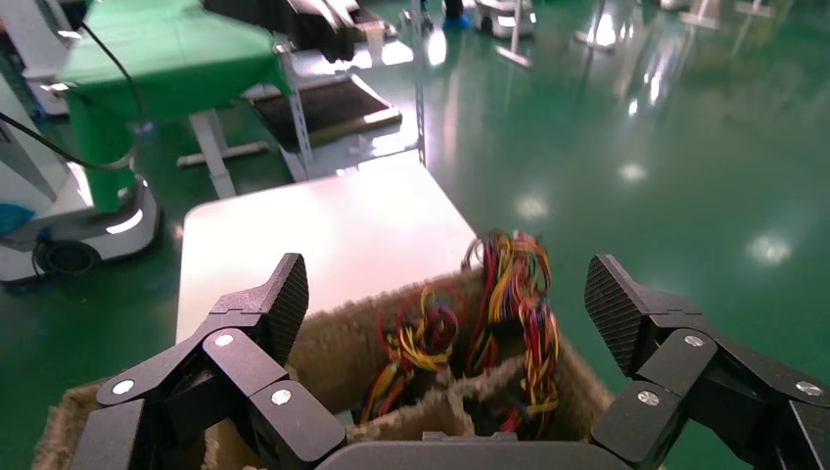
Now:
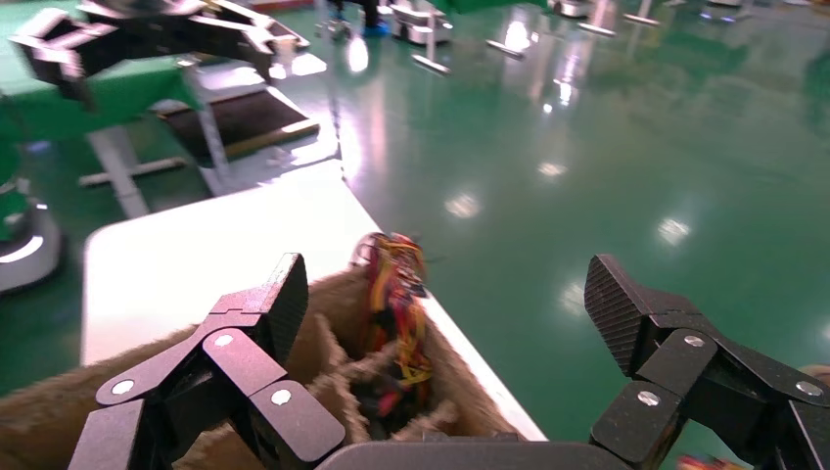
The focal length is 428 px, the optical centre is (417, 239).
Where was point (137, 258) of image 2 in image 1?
[229, 239]
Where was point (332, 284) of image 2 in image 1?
[442, 287]
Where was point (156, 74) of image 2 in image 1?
[253, 59]
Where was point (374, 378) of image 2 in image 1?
[489, 398]
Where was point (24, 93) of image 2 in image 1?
[140, 74]
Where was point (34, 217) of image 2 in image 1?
[139, 193]
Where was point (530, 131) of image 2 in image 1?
[615, 130]
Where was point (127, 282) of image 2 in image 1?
[219, 261]
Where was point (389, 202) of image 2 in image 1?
[463, 197]
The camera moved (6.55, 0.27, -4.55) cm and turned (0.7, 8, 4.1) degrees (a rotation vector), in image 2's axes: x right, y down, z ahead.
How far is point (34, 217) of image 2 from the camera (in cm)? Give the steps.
Match in image 1: (139, 193)
Lens distortion: small
With the camera's turn undone = (139, 193) rotated by (-0.7, -8, -4.1) degrees = (42, 218)
Parallax in x = 42 - 34 = 8 px, too small to triangulate
Estimated depth ≈ 174.5 cm
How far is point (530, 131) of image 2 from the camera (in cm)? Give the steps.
Match in image 1: (615, 130)
Lens distortion: small
With the camera's turn undone = (615, 130) rotated by (-0.7, -8, -4.1) degrees = (539, 130)
Parallax in x = 539 - 530 = 9 px, too small to triangulate
Estimated depth ≈ 299.5 cm
